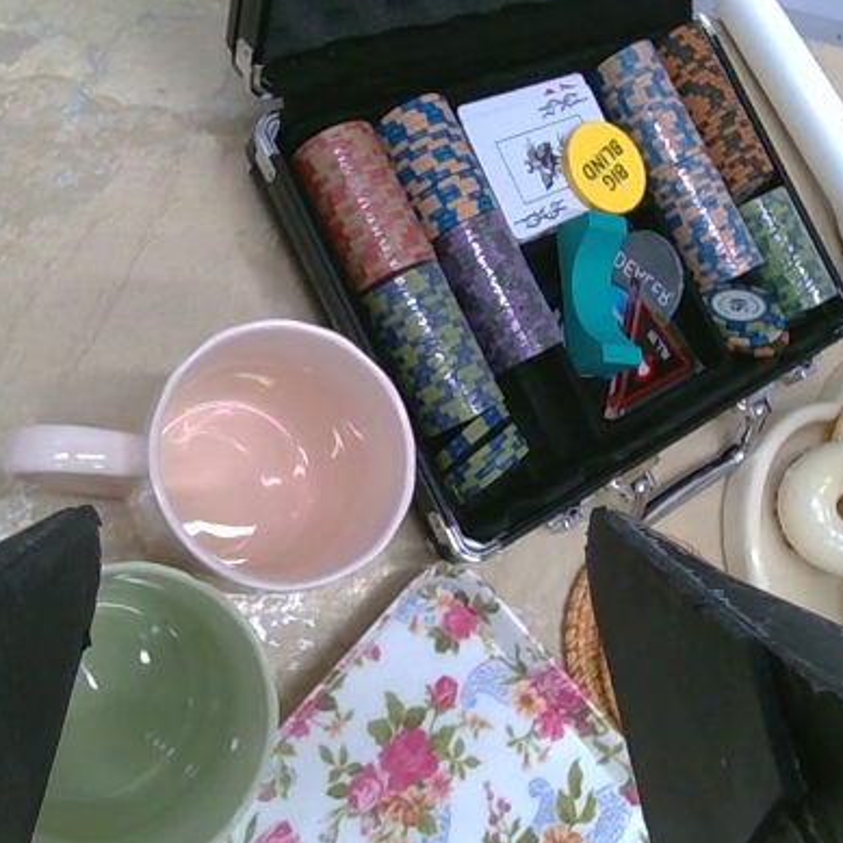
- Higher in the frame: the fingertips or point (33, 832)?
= the fingertips
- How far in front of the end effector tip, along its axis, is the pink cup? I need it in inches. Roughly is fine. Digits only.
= 5
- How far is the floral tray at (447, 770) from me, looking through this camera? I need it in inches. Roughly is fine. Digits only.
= 14
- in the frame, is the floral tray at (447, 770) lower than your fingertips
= yes
